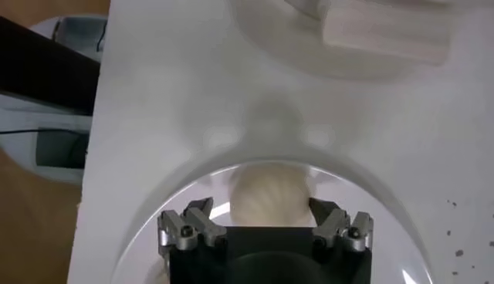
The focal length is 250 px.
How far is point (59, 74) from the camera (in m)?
0.655
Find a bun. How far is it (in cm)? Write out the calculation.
Position in the image: (269, 195)
Endpoints: (229, 194), (310, 194)
Size in the image = 310 − 229 = 81 px
Real size ≈ 7.9 cm
Distance from the camera = focal length × real size ÷ size in the image = 250 × 7.9 ÷ 81 = 24.4 cm
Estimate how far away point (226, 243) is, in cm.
14.7
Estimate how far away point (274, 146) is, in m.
0.276
